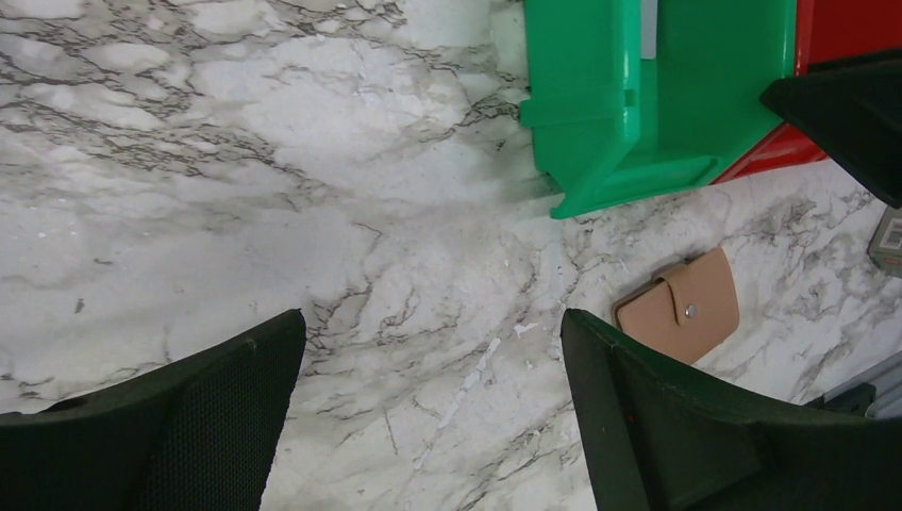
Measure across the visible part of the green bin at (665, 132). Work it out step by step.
Physical span ≈ 13.0 cm
Edges: (521, 109), (766, 109)
Apparent span = 766 − 521 = 245 px
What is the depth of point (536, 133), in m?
0.255
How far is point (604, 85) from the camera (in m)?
0.195
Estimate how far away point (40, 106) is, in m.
0.168
